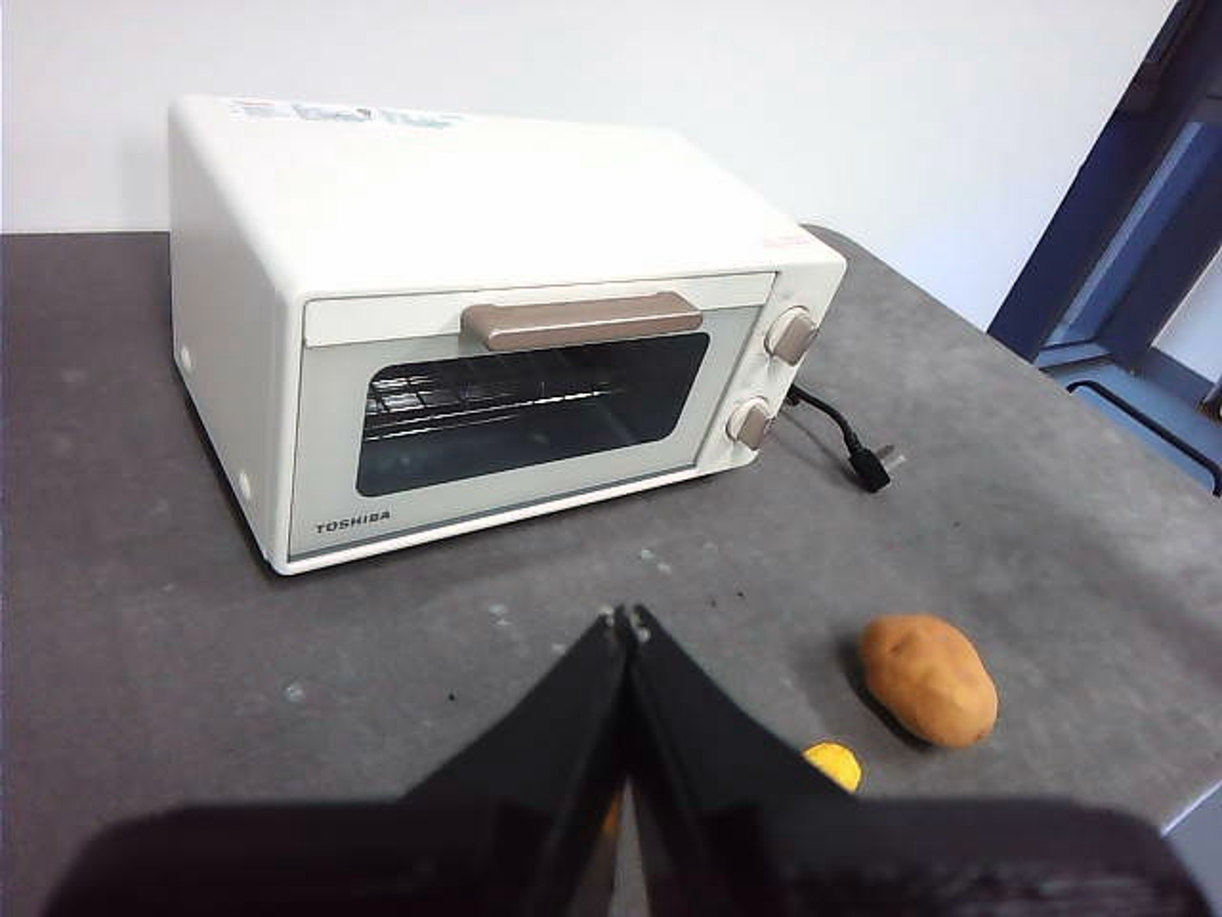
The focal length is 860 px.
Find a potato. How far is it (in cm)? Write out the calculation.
Position in the image: (927, 673)
Edge pixels: (893, 714), (967, 640)
Span in pixels = √((967 − 893)² + (714 − 640)²) = 105 px
Physical span ≈ 6.4 cm
Depth = focal length × physical span ÷ span in pixels = 860 × 6.4 ÷ 105 = 52.4 cm
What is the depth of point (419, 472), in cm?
49.4
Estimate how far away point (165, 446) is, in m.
0.558
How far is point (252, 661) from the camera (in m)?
0.456
